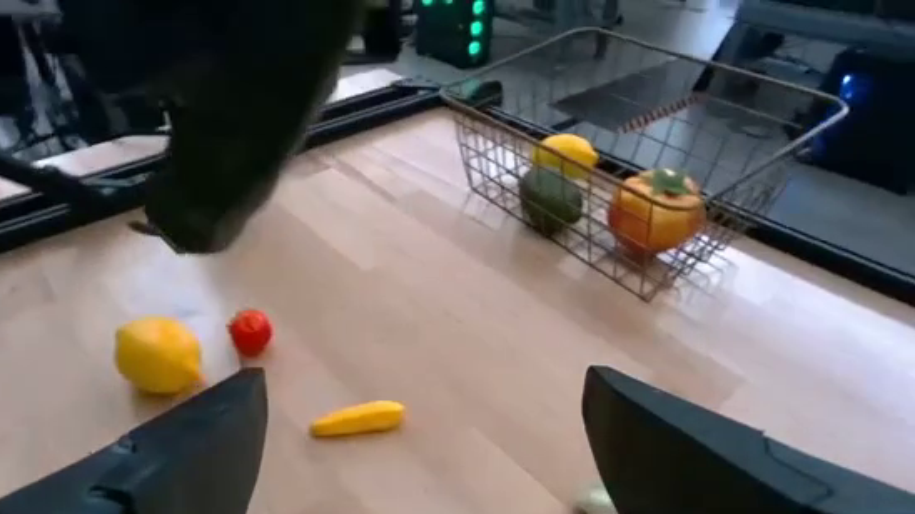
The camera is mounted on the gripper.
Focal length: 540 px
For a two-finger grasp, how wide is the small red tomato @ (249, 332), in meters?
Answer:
Probably around 0.034 m.
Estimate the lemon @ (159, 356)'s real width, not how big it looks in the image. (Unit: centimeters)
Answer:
Somewhere near 5.9 cm.
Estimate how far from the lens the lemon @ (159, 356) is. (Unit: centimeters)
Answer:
Depth: 38.5 cm.
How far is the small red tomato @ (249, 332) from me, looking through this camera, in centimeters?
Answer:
42.6 cm, roughly.
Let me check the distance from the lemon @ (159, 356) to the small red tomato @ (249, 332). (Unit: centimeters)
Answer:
Close to 6.9 cm.
